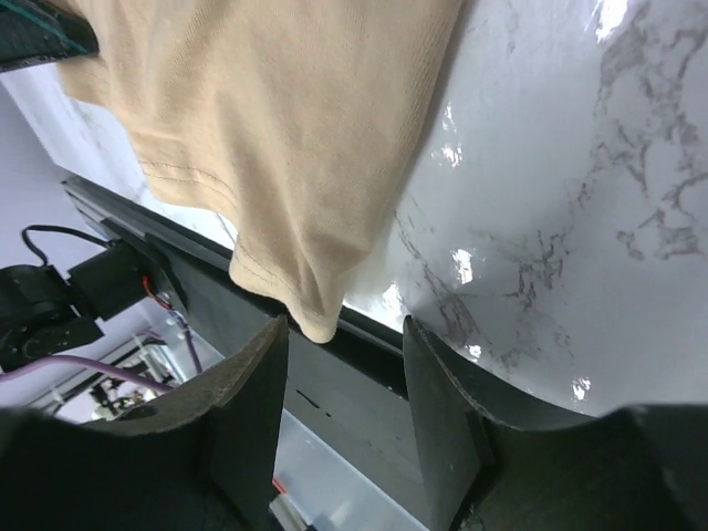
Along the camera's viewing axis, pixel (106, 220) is 20 inches out.
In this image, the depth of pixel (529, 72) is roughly 3 inches.
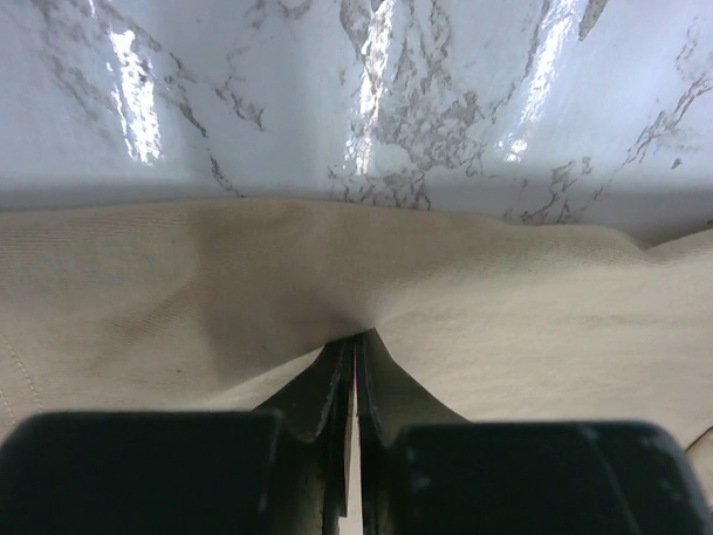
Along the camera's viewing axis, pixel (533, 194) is 5 inches out.
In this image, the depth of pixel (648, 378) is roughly 9 inches.
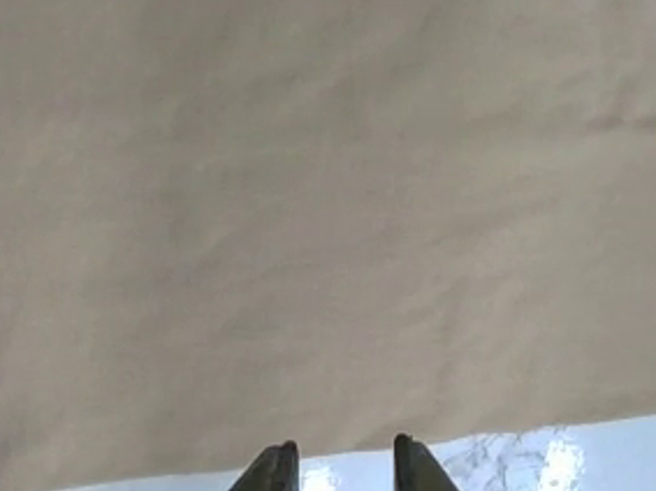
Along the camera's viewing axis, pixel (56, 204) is 10 inches out.
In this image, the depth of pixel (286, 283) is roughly 11 inches.
